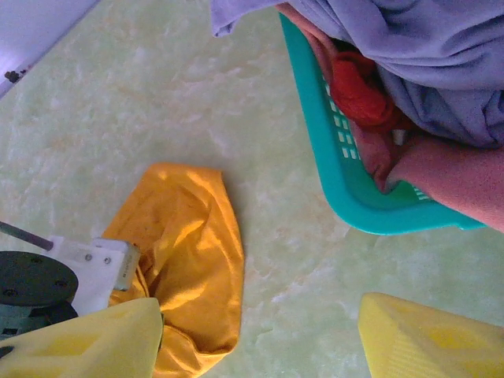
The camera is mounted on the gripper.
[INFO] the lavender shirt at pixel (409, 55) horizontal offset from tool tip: 0.077 m right
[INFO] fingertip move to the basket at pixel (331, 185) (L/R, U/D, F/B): 0.042 m right, 0.000 m up, 0.092 m forward
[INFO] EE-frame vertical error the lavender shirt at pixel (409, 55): 0.069 m up
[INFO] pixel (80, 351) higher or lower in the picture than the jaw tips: lower
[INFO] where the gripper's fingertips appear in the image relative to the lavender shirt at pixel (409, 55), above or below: below
